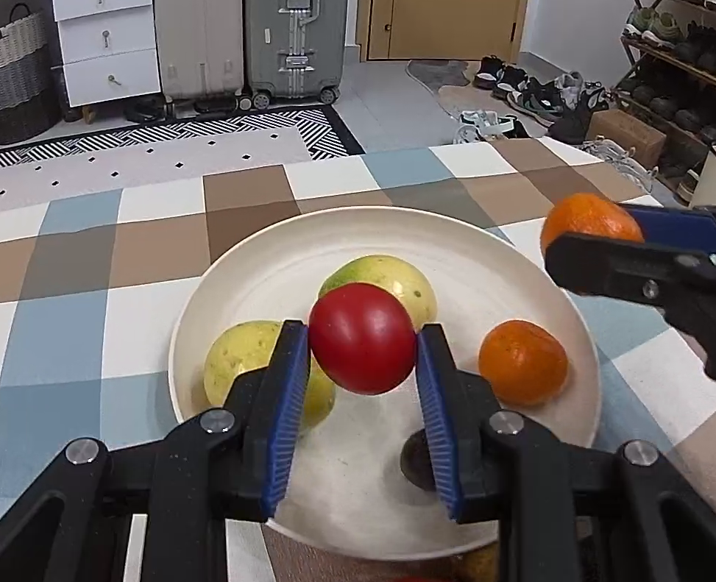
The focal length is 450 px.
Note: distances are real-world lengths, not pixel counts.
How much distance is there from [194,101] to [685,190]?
2034mm

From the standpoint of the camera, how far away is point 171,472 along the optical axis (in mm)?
69

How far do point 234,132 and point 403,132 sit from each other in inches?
26.13

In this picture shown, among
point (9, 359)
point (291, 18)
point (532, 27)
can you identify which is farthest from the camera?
point (532, 27)

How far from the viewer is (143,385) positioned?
241 millimetres

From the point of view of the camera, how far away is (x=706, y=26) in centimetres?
118.5

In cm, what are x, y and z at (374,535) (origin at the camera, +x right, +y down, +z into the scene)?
(0.7, 11.5, 19.0)

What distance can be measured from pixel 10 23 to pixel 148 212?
1.835 meters

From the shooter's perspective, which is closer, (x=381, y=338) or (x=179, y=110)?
(x=381, y=338)

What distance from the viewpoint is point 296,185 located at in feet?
1.303

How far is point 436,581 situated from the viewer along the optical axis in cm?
15.5

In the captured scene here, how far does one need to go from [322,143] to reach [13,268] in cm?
140.3

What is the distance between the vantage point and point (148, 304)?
0.936 feet

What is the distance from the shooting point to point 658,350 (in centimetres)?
27.8

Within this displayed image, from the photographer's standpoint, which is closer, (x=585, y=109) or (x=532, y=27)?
(x=585, y=109)

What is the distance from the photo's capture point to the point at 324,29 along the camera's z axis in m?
1.589

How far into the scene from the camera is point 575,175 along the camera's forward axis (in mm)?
453

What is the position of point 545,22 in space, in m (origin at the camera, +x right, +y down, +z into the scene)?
(1.265, -1.736, 2.431)

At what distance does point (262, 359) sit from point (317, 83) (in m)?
1.802

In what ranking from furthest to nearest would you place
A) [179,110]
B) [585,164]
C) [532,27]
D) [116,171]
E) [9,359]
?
[532,27] > [179,110] > [116,171] > [585,164] > [9,359]

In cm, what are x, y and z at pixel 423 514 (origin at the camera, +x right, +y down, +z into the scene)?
(3.1, 10.9, 19.9)

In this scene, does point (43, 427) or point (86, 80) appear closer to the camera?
point (43, 427)

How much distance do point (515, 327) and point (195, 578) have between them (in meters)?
0.217
